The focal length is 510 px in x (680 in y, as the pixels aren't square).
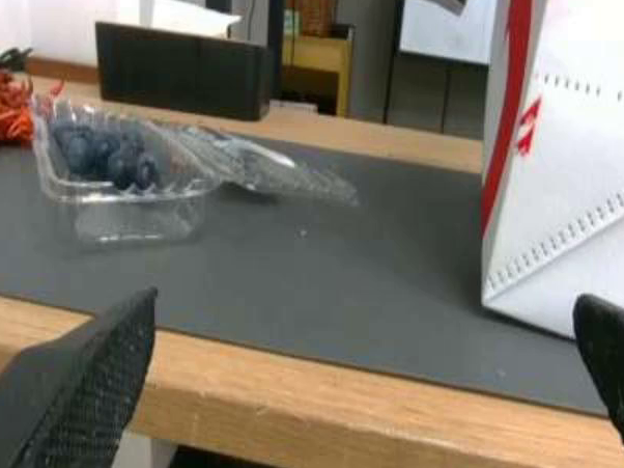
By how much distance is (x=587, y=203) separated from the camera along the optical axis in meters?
0.257

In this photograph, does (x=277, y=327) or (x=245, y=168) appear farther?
(x=245, y=168)

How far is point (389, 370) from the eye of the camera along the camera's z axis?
229 mm

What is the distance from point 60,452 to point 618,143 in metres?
0.264

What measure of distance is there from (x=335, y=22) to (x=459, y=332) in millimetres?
2523

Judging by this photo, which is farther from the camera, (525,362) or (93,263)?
(93,263)

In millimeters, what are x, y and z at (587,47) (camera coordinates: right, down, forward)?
(135, -68, 247)

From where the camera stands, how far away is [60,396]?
8.2 centimetres

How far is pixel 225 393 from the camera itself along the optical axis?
207 mm

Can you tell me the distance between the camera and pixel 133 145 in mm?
411

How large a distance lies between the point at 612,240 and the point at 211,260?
0.733 ft

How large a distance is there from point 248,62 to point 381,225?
1.209 feet

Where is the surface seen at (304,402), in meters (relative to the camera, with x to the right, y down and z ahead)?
(-0.003, 0.053, 0.207)

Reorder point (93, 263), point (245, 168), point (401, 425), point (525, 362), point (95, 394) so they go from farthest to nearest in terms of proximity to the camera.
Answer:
point (245, 168) > point (93, 263) > point (525, 362) > point (401, 425) > point (95, 394)

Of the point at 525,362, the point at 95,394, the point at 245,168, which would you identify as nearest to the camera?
the point at 95,394

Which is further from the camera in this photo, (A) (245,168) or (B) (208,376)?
(A) (245,168)

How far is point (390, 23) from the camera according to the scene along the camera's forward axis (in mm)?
2591

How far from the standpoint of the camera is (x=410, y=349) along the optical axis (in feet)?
0.812

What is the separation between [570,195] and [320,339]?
0.141 meters

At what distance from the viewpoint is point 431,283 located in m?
0.317

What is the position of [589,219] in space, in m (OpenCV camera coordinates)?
(0.144, -0.005, 0.258)

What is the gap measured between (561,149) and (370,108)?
249.4cm

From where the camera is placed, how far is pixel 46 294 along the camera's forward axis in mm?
254
